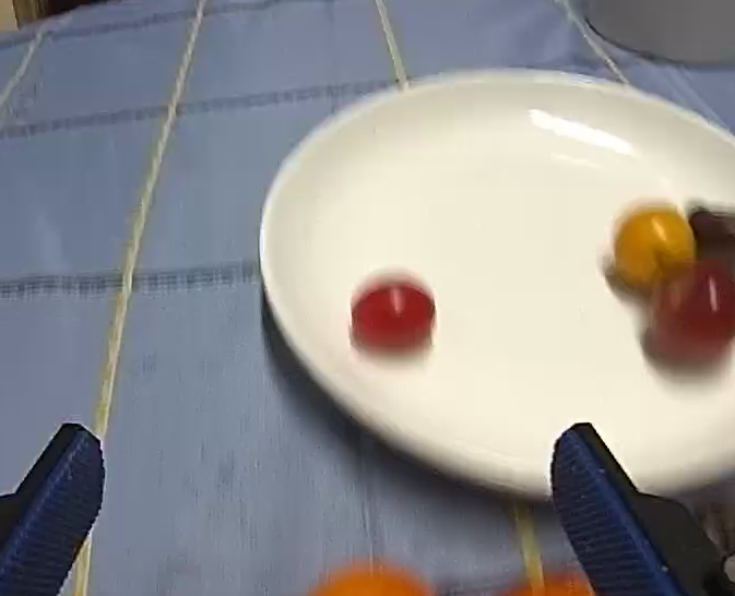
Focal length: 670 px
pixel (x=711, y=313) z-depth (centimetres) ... 23.4
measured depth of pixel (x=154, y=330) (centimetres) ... 28.9
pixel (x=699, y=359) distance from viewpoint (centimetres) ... 25.1
